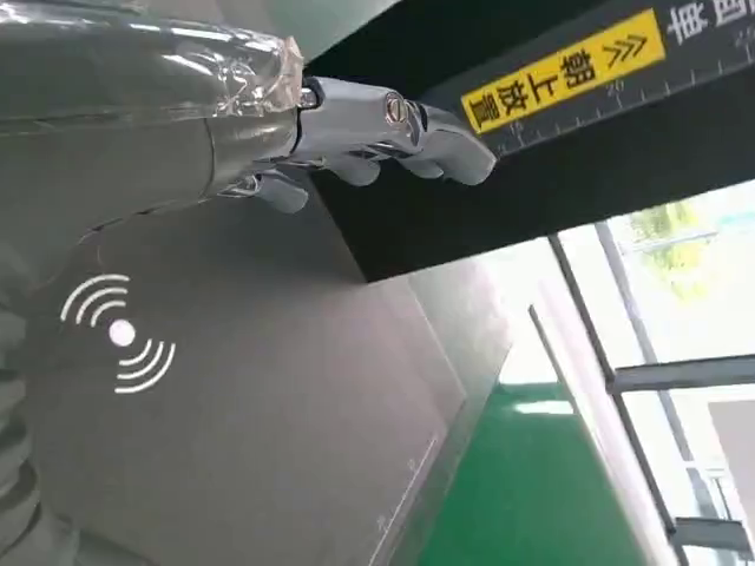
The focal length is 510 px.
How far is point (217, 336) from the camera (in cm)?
25.5
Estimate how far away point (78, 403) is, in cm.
19.8
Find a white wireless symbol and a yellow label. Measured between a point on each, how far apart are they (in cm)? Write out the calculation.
White wireless symbol: pixel (103, 291), depth ≈ 21.6 cm
Yellow label: pixel (624, 47), depth ≈ 21.6 cm
Offset in the image plane ≈ 24.8 cm
Depth offset = 21.6 − 21.6 = 0.0 cm
Straight-line distance = √(offset in the image plane² + depth offset²) = √(24.8² + 0.0²) = 24.8 cm
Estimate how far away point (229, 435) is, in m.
0.25
